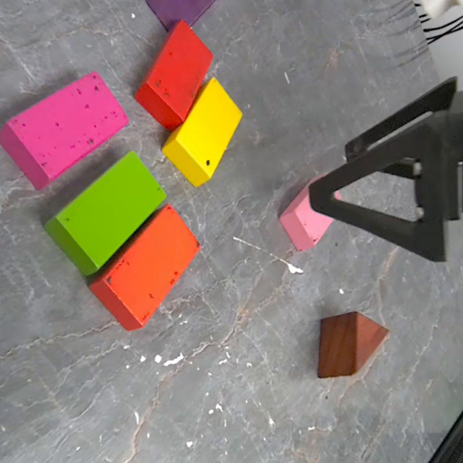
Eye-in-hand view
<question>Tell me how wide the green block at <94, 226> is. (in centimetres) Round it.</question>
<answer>around 3 centimetres</answer>
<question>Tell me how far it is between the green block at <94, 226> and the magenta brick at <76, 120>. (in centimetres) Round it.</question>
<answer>around 5 centimetres</answer>
